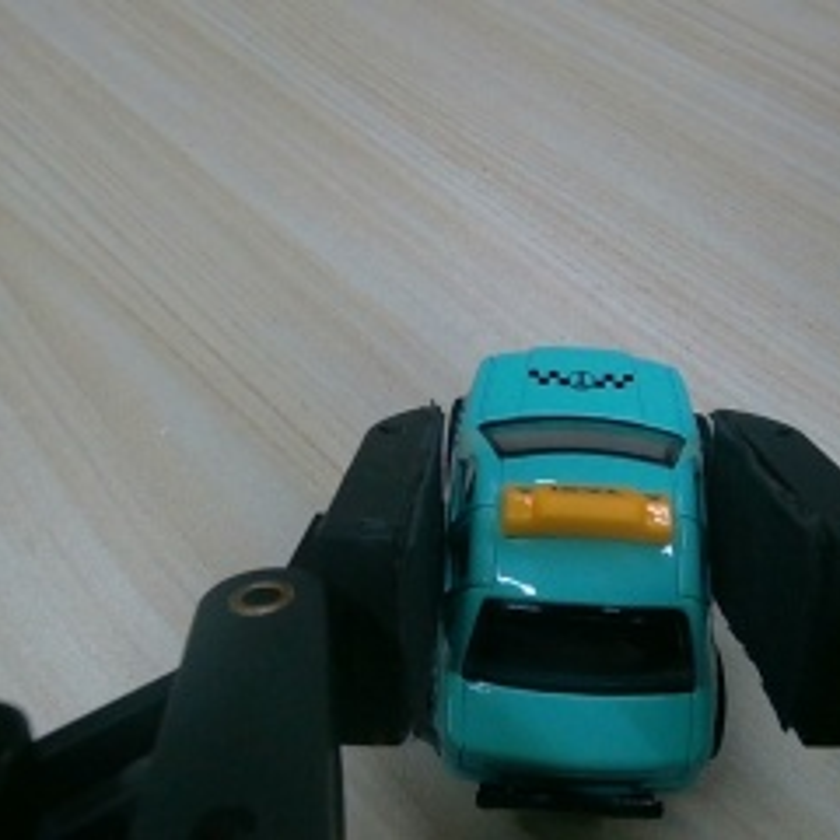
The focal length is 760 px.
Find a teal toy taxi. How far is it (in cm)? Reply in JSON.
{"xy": [579, 712], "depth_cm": 7.8}
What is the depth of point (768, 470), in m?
0.082
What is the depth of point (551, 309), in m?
0.149
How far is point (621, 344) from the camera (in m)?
0.145
